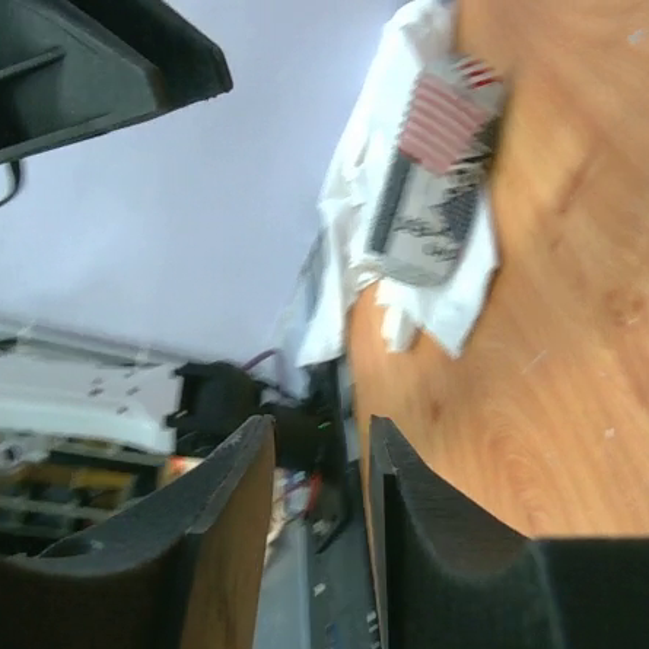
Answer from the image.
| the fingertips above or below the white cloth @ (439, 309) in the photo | below |
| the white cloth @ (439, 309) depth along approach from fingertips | 208 millimetres |
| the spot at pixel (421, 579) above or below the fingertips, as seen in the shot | below |
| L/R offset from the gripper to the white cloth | 68 millimetres to the right |
